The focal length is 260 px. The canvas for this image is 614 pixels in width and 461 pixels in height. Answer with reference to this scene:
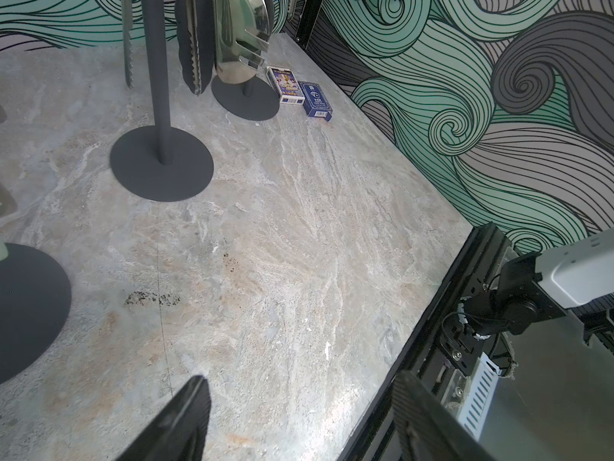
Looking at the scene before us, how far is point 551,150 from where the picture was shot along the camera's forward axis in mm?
554

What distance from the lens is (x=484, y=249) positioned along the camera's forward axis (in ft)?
1.997

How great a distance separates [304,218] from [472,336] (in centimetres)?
35.2

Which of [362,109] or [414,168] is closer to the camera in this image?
[414,168]

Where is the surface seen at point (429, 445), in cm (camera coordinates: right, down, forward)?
(3.3, 5.4, 6.9)

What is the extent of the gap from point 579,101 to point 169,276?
762 mm

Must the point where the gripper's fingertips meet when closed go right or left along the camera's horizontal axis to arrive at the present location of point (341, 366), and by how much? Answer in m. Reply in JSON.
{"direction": "right", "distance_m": 0.049}

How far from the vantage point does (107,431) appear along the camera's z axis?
0.779ft

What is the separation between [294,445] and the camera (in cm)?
29.0

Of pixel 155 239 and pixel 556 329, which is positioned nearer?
pixel 155 239

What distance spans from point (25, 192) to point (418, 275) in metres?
0.597

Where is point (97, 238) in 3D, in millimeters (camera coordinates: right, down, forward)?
(-259, 9, 313)

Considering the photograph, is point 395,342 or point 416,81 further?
point 416,81

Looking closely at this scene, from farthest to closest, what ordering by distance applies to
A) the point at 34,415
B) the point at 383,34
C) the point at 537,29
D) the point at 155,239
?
1. the point at 383,34
2. the point at 537,29
3. the point at 155,239
4. the point at 34,415

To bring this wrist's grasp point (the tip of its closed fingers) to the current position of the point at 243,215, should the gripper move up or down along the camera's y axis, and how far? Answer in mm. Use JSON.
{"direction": "up", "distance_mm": 74}

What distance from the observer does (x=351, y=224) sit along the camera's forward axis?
489 mm

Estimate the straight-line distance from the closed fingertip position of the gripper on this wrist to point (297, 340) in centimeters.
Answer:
26.7

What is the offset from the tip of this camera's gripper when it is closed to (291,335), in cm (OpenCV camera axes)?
(-2.0, 8.2, 25.3)

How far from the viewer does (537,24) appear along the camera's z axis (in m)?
0.493

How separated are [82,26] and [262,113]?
1.063 ft

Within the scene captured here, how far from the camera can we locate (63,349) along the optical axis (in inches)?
9.96

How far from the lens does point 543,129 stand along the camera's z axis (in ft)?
1.792

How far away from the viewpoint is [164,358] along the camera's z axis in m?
0.282

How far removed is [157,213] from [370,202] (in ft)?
1.273

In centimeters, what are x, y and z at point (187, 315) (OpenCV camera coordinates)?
(-14.6, 9.7, 31.0)

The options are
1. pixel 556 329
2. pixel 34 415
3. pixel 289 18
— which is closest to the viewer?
pixel 34 415

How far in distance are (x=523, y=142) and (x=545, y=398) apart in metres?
0.476
